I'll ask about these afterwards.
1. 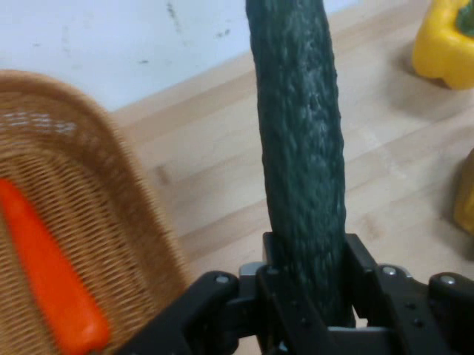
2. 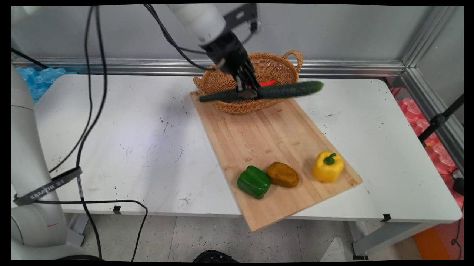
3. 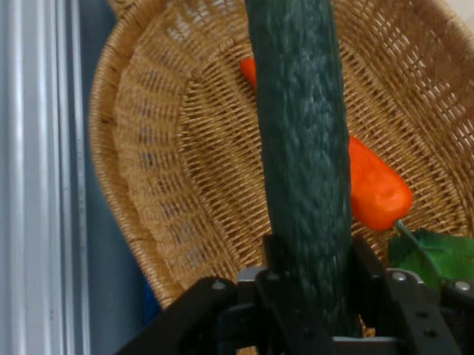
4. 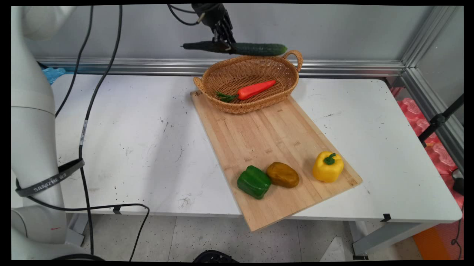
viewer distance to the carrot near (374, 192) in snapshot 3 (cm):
33.7
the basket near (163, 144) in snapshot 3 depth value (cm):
39.9
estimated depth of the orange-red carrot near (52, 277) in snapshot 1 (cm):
35.0
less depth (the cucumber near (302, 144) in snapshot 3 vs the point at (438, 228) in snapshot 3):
cucumber near (302, 144) in snapshot 3
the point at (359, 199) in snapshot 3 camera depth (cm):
34.1
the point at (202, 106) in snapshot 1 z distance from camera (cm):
42.1
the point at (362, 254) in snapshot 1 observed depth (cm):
15.3
